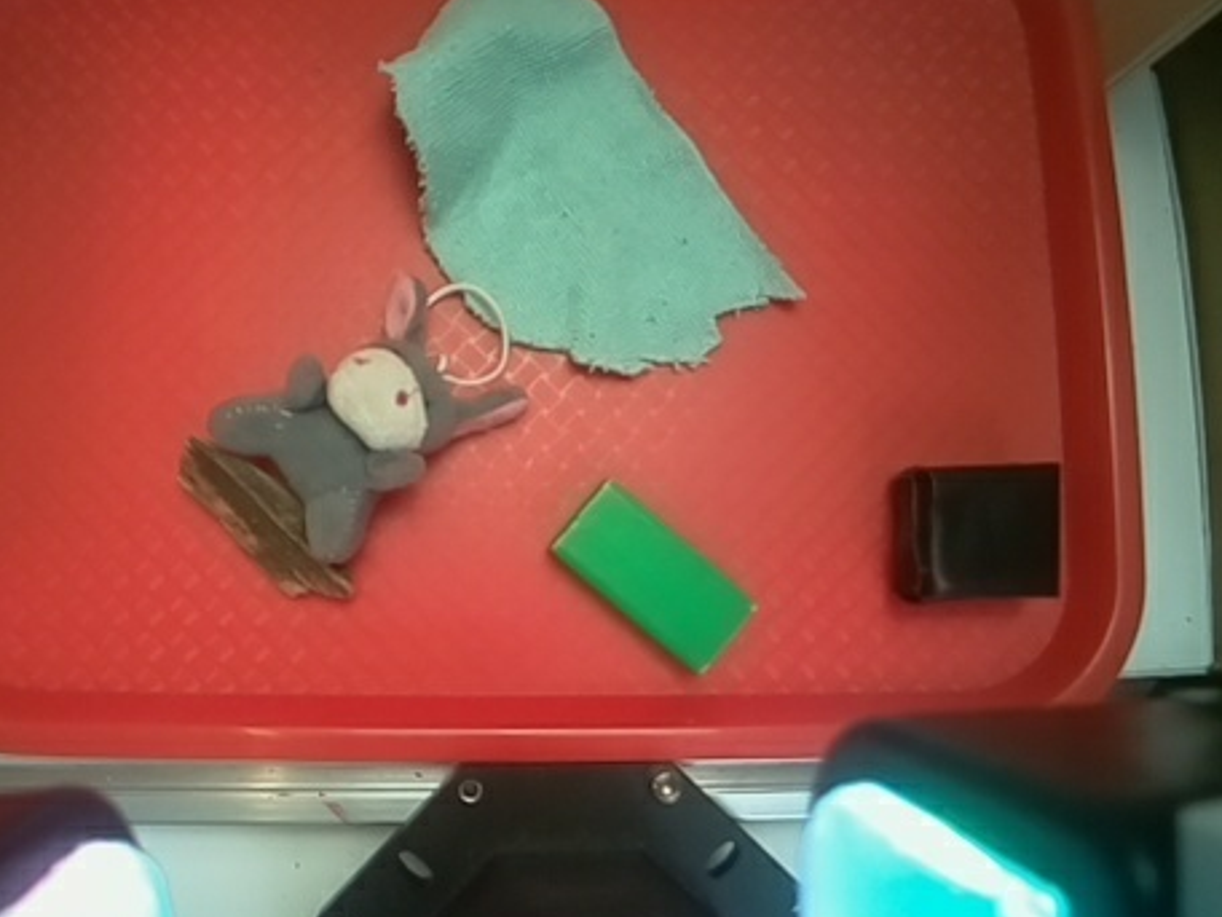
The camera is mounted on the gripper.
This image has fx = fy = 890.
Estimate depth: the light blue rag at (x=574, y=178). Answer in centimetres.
The light blue rag at (x=574, y=178) lies at roughly 28.6 cm from the camera.
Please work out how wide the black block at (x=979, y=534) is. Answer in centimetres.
For the black block at (x=979, y=534), the width is 5.1 cm.
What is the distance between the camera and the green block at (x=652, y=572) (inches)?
Along the camera's viewing axis, the green block at (x=652, y=572) is 10.6 in out.
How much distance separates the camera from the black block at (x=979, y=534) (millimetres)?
The camera sees the black block at (x=979, y=534) at a depth of 267 mm.
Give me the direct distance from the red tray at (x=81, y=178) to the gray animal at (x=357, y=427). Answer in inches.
Straight-line distance, the red tray at (x=81, y=178) to the gray animal at (x=357, y=427): 5.5 in.
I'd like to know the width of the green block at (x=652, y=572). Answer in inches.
The estimated width of the green block at (x=652, y=572) is 1.2 in.
